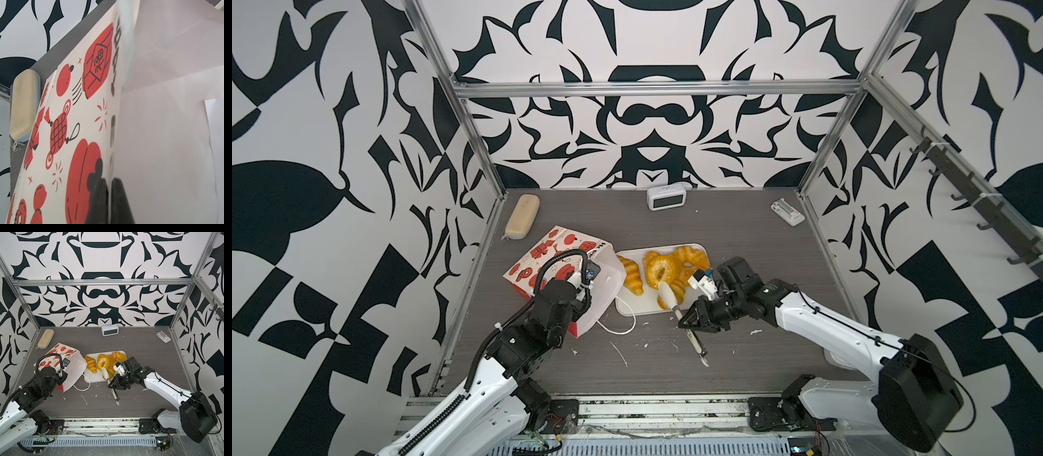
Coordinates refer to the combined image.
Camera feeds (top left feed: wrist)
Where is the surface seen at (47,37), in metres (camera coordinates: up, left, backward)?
(0.218, 0.203, -0.574)

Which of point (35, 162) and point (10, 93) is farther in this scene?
point (10, 93)

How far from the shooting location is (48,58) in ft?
1.84

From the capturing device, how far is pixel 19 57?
59.1 cm

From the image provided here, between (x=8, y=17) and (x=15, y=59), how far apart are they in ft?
0.43

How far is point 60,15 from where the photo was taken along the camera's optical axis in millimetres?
539

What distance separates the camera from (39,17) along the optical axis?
0.52m

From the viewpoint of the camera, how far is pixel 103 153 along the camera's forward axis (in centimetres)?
10.4

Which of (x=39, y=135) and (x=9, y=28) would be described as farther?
(x=9, y=28)

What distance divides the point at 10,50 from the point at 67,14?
206mm

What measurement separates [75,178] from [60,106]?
0.252 feet

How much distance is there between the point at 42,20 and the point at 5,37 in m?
0.12

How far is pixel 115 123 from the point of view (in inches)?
3.64

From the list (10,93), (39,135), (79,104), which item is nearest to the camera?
(79,104)

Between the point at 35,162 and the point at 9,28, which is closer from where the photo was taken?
the point at 35,162

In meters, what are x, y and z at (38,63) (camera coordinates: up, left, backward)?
(0.143, 0.228, -0.579)

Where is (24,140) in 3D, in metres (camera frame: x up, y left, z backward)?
(-0.057, 0.199, -0.448)

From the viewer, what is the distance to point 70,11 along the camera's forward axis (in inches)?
21.16

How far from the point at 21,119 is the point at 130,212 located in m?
0.42

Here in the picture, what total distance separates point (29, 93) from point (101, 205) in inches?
17.39

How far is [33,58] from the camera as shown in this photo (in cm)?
60.9

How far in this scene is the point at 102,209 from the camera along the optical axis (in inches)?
3.13

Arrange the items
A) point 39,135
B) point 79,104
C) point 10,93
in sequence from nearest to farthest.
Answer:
1. point 79,104
2. point 39,135
3. point 10,93
